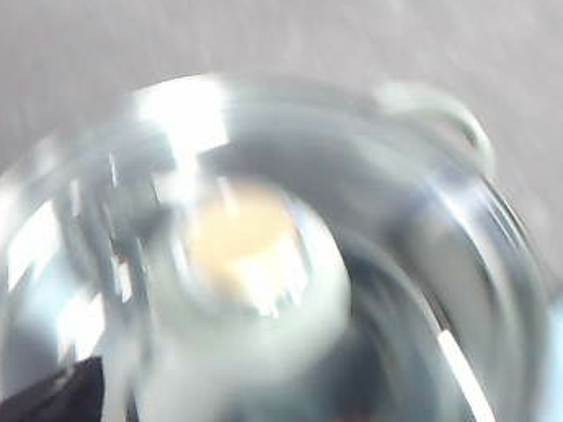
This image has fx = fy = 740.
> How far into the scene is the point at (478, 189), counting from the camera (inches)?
About 13.0 in.
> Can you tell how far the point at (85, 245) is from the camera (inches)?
About 13.2 in.
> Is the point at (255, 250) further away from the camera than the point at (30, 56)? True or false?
False.
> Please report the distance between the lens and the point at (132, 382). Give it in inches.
About 14.8 in.
